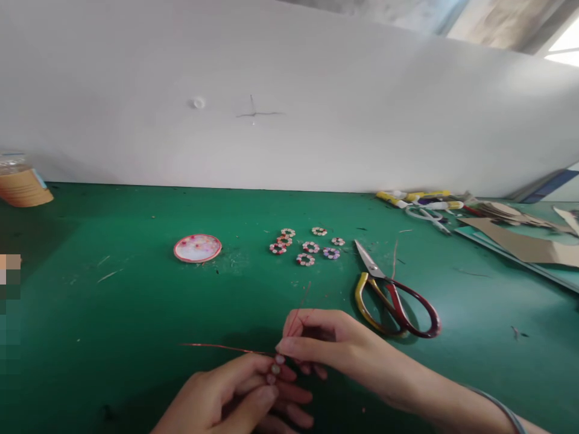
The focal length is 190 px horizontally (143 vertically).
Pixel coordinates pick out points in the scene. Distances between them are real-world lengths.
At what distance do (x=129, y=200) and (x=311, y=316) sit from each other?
1.568 ft

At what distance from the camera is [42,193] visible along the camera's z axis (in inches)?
12.11

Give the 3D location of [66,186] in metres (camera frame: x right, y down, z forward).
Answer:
(-0.559, -0.102, 0.380)

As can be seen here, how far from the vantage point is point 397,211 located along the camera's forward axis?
59.0 cm

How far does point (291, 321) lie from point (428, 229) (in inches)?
19.13

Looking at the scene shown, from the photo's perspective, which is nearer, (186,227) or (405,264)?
(186,227)

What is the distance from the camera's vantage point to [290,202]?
51.2 centimetres

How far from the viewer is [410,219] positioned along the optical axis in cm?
55.5

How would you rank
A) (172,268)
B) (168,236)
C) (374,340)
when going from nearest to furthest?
(374,340), (172,268), (168,236)

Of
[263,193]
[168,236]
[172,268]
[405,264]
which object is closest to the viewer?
[172,268]

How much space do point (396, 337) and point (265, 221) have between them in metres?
0.301

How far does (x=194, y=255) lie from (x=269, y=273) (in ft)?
0.410

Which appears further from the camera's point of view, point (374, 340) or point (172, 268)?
point (172, 268)

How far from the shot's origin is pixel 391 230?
0.482 meters

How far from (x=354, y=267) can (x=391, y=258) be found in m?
0.092

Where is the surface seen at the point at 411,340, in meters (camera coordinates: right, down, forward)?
(0.144, 0.199, 0.256)

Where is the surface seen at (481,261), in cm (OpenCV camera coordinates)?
(38.2, 11.9, 45.3)

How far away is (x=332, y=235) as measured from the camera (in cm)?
41.4

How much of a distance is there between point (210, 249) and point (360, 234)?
319 mm

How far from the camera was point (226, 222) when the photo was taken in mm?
378

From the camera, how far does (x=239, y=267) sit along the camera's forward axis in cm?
28.5

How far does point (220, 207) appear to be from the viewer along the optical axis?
42.0 centimetres

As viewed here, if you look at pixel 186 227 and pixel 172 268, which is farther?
pixel 186 227
